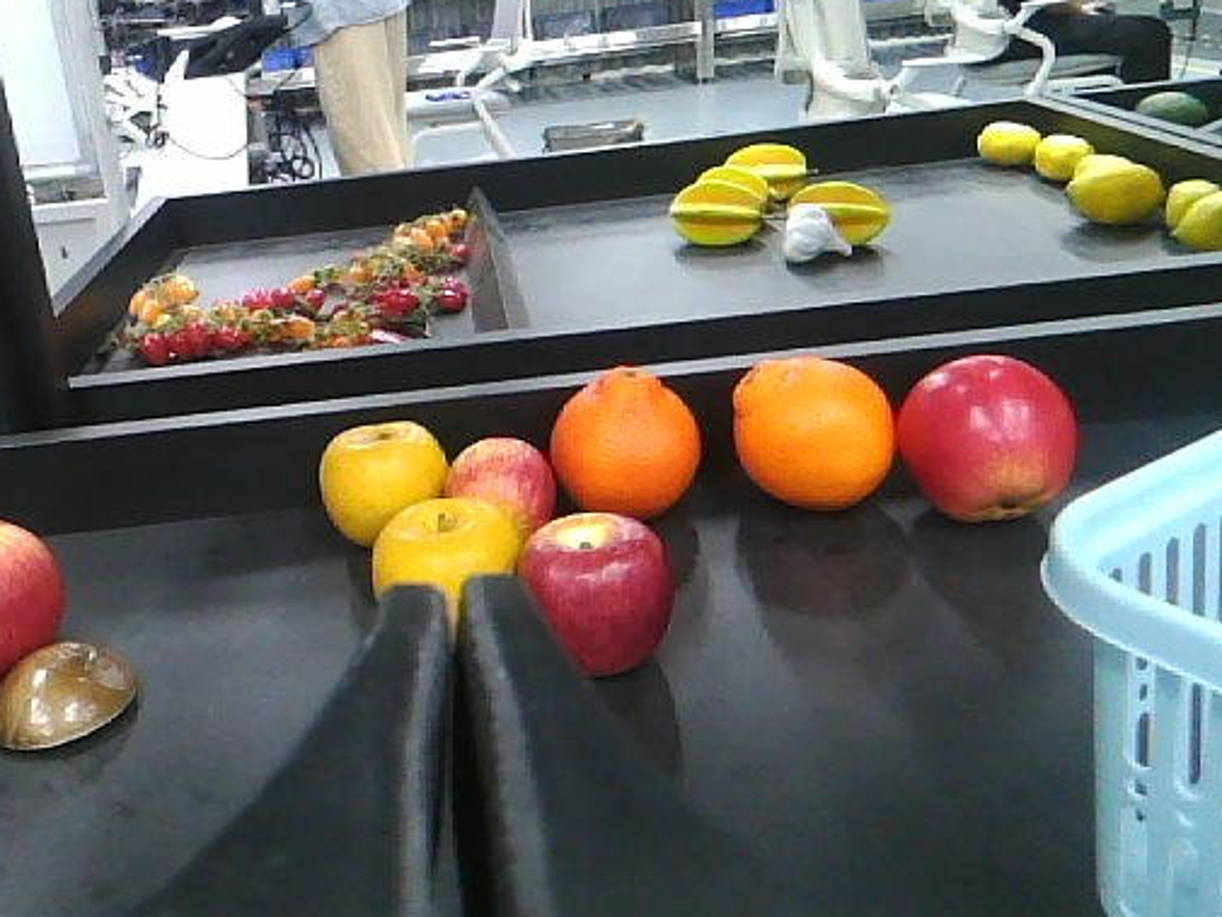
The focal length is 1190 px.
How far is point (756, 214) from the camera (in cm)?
130.3
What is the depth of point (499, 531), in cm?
63.8
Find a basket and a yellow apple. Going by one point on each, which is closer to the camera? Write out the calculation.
Basket: at (1148, 555), depth ~ 42.6 cm
Yellow apple: at (378, 470), depth ~ 73.3 cm
Depths: 42.6 < 73.3
Closer to the camera: basket
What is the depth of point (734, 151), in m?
1.560
